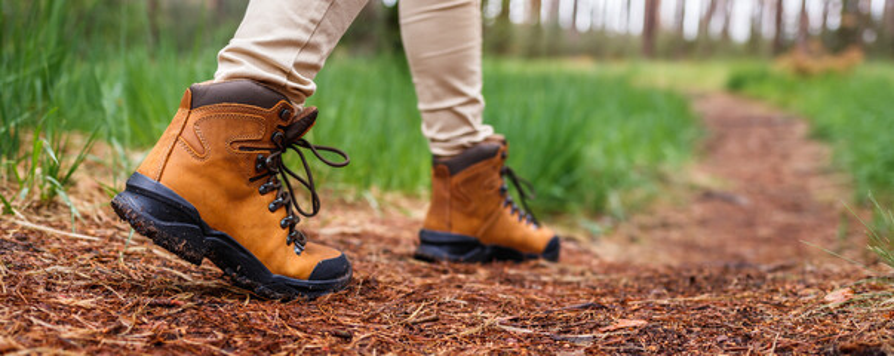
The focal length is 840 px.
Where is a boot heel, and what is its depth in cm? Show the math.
Location: (162, 218)
Edge pixels: (126, 189), (206, 254)
Span in pixels = √((206 − 126)² + (254 − 189)²) = 103 px
Physical span ≈ 11.4 cm
Depth = focal length × physical span ÷ span in pixels = 840 × 11.4 ÷ 103 = 93.0 cm
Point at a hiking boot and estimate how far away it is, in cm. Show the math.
Location: (236, 190)
Edge pixels: (180, 104), (310, 297)
Span in pixels = √((310 − 180)² + (297 − 104)²) = 233 px
Physical span ≈ 27.1 cm
Depth = focal length × physical span ÷ span in pixels = 840 × 27.1 ÷ 233 = 97.7 cm
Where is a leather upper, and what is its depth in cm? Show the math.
Location: (229, 168)
Edge pixels: (187, 89), (289, 276)
Span in pixels = √((289 − 187)² + (276 − 89)²) = 213 px
Physical span ≈ 24.6 cm
Depth = focal length × physical span ÷ span in pixels = 840 × 24.6 ÷ 213 = 97.0 cm
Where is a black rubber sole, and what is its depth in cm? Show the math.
Location: (209, 242)
Edge pixels: (114, 198), (337, 289)
Span in pixels = √((337 − 114)² + (289 − 198)²) = 241 px
Physical span ≈ 27.1 cm
Depth = focal length × physical span ÷ span in pixels = 840 × 27.1 ÷ 241 = 94.5 cm
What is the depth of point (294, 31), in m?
0.95
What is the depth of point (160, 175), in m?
0.95
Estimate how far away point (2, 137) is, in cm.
121.4
